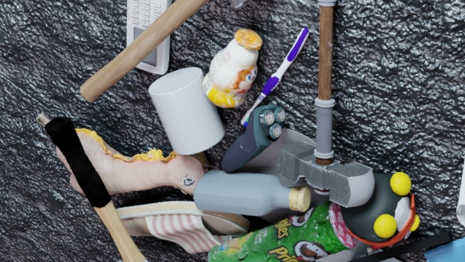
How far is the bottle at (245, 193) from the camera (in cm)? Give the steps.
Edges: (194, 190), (310, 199)
Physical size ≈ 16.6 cm
Size in the image = √((310 − 194)² + (199 − 190)²) = 116 px
Focal length ≈ 740 px
Distance from the camera = focal length × physical size / size in the image = 740 × 16.6 / 116 = 105.9 cm
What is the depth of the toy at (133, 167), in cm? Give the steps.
Edges: (75, 134), (206, 163)
Physical size ≈ 20.8 cm
Size in the image = √((206 − 75)² + (163 − 134)²) = 134 px
Distance from the camera = focal length × physical size / size in the image = 740 × 20.8 / 134 = 114.9 cm
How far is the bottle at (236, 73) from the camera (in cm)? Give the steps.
Edges: (253, 31), (215, 105)
Physical size ≈ 10.9 cm
Size in the image = √((253 − 215)² + (105 − 31)²) = 83 px
Distance from the camera = focal length × physical size / size in the image = 740 × 10.9 / 83 = 97.2 cm
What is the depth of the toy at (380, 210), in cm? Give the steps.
Edges: (340, 210), (416, 210)
Physical size ≈ 10.1 cm
Size in the image = 416 − 340 = 76 px
Distance from the camera = focal length × physical size / size in the image = 740 × 10.1 / 76 = 98.3 cm
